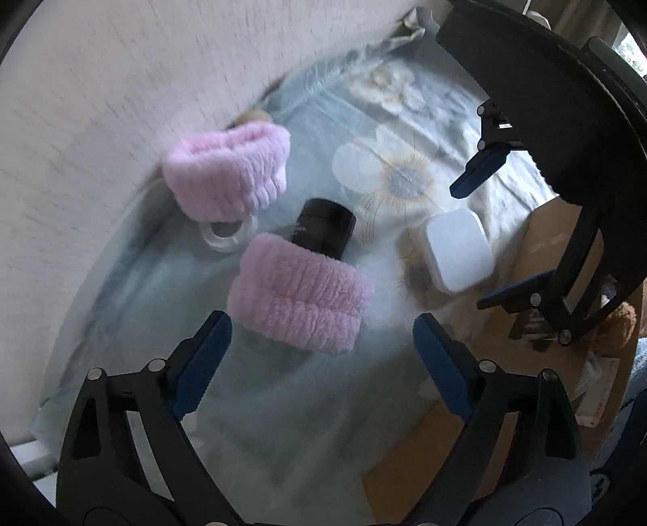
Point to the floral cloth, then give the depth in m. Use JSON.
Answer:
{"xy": [132, 307], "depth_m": 0.134}

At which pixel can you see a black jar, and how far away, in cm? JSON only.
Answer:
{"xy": [326, 229], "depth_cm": 13.3}

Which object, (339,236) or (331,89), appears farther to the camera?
(331,89)

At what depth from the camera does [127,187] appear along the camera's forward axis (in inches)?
4.54

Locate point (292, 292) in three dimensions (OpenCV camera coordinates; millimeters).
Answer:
(-14, 17, 121)

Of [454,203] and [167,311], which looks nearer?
[167,311]

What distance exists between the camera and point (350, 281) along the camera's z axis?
12.7cm

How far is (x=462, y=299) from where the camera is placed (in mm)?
161

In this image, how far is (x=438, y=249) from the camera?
0.528 feet

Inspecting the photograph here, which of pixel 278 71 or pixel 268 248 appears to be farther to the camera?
pixel 278 71

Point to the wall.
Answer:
(121,81)

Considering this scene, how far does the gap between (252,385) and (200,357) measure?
2.78 inches

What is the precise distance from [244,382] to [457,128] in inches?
11.41

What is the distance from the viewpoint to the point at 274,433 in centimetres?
12.8

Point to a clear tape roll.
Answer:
[226,236]

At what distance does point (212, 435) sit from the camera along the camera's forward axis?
122 mm

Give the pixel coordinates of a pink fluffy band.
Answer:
(299, 300)

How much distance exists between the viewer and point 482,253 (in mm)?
164

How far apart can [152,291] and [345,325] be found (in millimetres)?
129

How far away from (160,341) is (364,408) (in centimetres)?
14.1

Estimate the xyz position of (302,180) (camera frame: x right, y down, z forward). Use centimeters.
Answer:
(-1.3, -5.4, 16.8)

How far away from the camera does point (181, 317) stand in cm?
13.9
